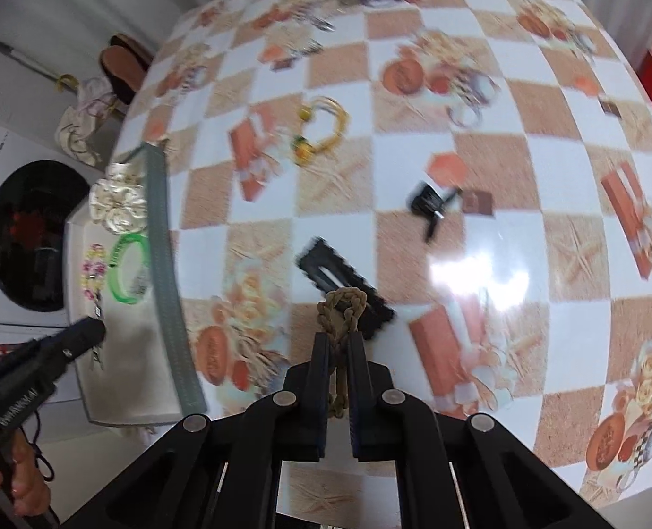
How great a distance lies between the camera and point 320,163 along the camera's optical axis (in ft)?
0.753

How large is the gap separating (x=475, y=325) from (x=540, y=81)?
0.239 m

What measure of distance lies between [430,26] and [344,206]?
23.5 cm

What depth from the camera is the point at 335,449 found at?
18.9cm

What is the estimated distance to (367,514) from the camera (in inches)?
6.66

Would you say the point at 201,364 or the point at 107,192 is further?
the point at 107,192

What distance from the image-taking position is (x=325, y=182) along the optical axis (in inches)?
8.86

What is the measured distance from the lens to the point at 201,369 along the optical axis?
236mm

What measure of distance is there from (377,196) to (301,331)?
0.116 metres

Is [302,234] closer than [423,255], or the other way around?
[423,255]

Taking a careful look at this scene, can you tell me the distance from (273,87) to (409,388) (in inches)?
12.02

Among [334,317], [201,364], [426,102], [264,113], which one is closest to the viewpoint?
[334,317]

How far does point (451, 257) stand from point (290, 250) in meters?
0.120

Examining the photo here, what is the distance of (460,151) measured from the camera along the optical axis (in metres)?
0.195

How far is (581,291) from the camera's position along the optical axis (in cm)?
15.1

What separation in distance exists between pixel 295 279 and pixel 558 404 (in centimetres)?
22.6

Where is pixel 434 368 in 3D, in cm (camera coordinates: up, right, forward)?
(-7.1, 7.3, 17.9)

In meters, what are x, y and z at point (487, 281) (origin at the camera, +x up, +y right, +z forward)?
(-0.011, 0.110, 0.177)

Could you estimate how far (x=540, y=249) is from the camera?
0.547 feet

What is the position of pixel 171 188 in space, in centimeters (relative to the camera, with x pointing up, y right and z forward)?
(8.5, -17.2, 28.3)

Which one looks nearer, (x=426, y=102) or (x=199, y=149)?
(x=426, y=102)

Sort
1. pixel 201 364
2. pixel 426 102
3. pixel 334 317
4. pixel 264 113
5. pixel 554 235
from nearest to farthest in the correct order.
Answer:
pixel 334 317
pixel 554 235
pixel 426 102
pixel 201 364
pixel 264 113

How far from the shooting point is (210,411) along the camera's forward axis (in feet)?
0.744
